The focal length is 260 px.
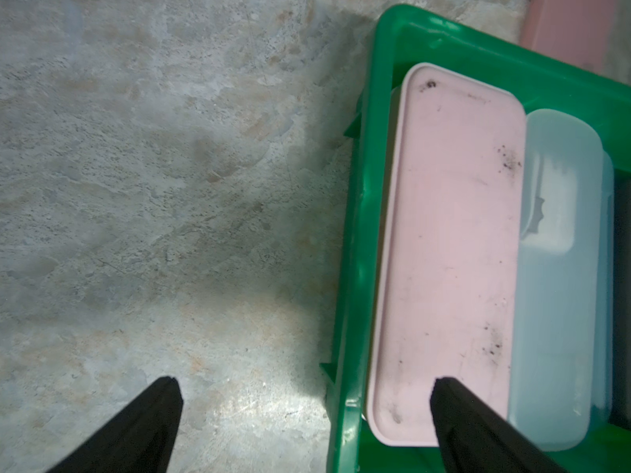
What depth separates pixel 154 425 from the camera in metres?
0.077

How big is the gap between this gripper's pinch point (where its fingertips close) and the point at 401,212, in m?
0.094

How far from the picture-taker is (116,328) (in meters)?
0.155

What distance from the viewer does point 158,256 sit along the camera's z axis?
0.537ft

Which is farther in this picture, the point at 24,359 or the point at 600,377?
the point at 600,377

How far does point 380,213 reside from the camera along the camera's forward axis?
146 millimetres

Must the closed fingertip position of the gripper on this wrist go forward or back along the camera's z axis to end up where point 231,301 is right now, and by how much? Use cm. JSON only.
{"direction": "forward", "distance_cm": 7.7}

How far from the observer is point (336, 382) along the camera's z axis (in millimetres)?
130

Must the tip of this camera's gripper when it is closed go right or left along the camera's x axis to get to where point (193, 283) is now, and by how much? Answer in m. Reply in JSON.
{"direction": "left", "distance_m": 0.075}

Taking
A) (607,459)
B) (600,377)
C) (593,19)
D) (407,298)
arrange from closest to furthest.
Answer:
(407,298) < (607,459) < (600,377) < (593,19)

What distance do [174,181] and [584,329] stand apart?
301 mm

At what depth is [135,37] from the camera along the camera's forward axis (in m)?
0.168

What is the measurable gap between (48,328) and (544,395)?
1.029 ft

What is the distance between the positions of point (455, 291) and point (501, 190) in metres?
0.066

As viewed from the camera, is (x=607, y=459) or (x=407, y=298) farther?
(x=607, y=459)

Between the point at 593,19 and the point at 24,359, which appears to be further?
the point at 593,19

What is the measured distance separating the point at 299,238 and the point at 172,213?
3.31 inches

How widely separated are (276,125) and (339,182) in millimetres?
58

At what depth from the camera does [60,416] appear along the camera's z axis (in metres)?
0.145

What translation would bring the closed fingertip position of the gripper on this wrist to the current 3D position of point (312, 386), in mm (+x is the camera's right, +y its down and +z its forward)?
(1, 46, 87)

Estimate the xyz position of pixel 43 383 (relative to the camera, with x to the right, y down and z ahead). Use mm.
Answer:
(-155, 78, 145)

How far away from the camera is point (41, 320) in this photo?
14.6cm

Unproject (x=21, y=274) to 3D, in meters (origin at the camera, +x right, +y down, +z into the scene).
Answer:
(-0.168, 0.021, 0.146)

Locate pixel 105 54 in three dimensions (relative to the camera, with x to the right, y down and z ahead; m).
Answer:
(-0.132, -0.107, 0.163)

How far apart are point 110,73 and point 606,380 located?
16.66 inches

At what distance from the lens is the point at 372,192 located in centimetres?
13.6

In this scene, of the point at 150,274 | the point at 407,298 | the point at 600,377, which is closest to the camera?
the point at 407,298
